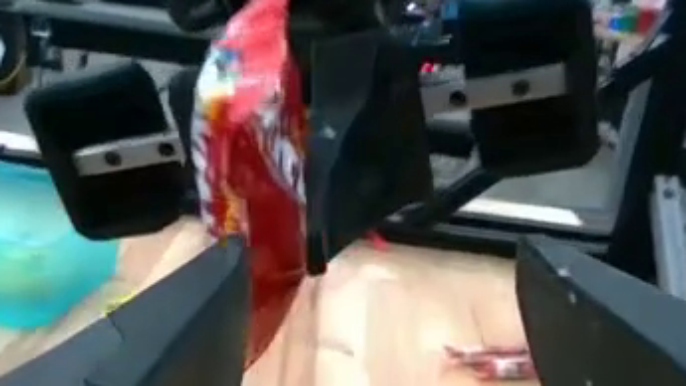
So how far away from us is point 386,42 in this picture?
0.189 m.
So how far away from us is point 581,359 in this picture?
0.086 m.
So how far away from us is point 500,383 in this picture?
0.455 m.
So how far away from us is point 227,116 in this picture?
0.111 m.
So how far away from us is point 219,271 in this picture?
0.090 m.
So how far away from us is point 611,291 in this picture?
0.084 m.
